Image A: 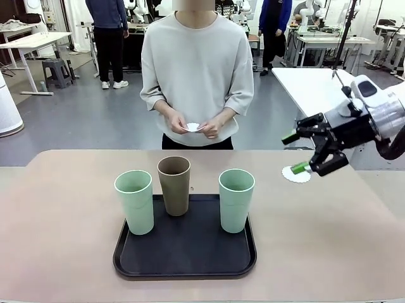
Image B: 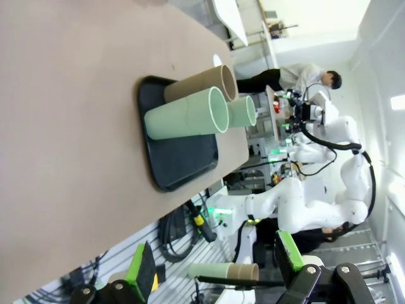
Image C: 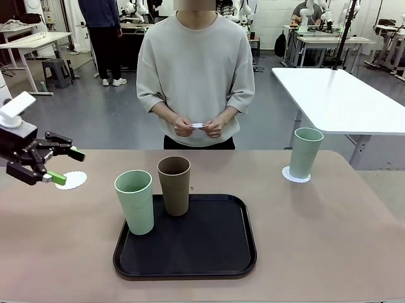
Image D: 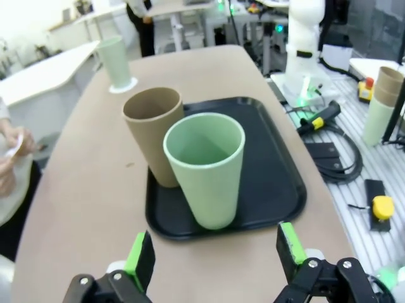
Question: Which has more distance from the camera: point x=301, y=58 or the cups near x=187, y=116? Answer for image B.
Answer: point x=301, y=58

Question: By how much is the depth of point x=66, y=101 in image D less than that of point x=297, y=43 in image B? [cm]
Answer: 236.5 cm

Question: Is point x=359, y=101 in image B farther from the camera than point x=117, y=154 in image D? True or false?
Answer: true

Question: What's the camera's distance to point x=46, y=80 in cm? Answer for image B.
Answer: 27.2 cm

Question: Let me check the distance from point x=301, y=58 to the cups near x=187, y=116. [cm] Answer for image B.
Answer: 440.1 cm

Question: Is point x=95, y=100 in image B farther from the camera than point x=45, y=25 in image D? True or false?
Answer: false

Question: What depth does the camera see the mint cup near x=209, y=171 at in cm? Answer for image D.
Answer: 21.7 cm

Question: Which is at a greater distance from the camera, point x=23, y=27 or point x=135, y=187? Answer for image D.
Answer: point x=23, y=27

